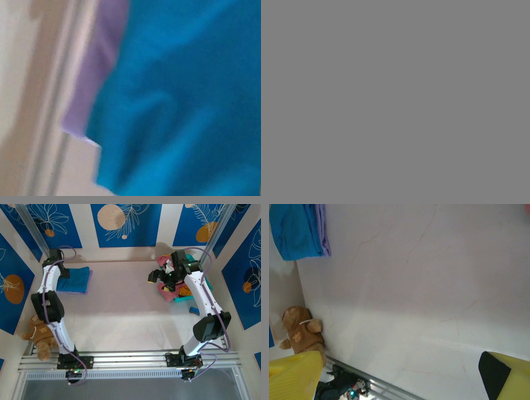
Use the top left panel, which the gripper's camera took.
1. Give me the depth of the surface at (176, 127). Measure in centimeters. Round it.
approx. 18 cm
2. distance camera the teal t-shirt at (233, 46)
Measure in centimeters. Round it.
approx. 18 cm
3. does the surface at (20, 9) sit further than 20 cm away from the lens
yes
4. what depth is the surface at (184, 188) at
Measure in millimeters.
approx. 177 mm
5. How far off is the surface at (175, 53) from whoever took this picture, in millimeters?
approx. 185 mm
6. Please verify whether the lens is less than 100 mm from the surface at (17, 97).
no
